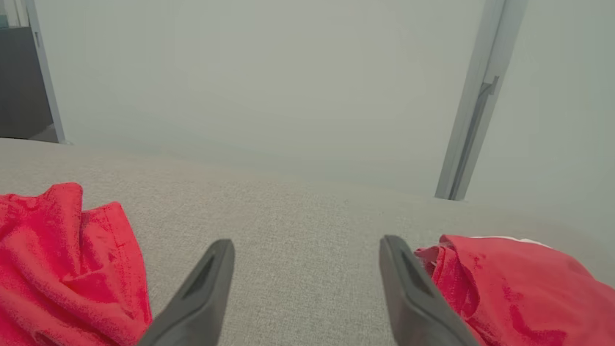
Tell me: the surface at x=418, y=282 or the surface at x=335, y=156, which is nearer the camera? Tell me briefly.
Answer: That would be the surface at x=418, y=282.
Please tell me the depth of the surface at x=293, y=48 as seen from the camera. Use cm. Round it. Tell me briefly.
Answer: Close to 78 cm.
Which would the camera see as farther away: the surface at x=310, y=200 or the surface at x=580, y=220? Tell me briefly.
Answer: The surface at x=580, y=220 is further away.
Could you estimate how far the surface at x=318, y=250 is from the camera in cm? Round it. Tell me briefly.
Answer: 34 cm from the camera.
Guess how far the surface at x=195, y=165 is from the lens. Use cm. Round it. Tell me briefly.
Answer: The camera is 53 cm from the surface at x=195, y=165.
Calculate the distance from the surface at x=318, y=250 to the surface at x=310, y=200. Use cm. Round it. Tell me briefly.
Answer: Around 11 cm, point to point.
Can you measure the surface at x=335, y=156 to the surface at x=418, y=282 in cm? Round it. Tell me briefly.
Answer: 76 cm or so.
